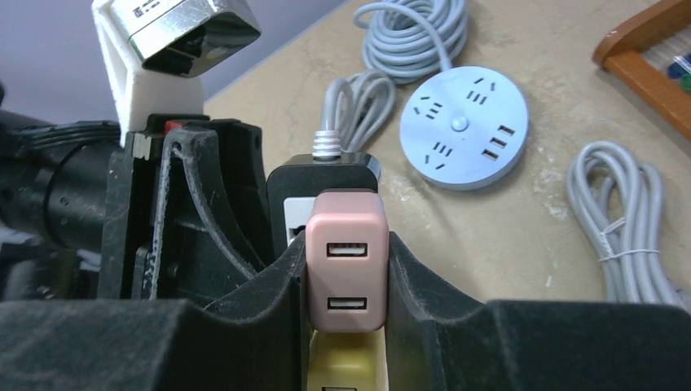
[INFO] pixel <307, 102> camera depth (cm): 44
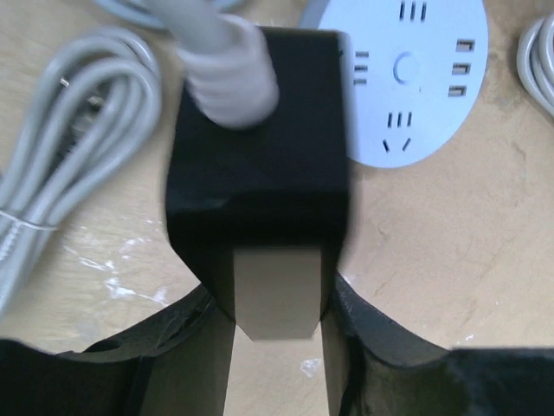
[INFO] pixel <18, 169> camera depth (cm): 17
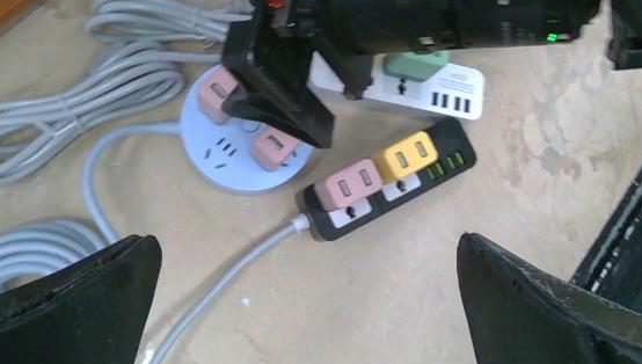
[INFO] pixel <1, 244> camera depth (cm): 34
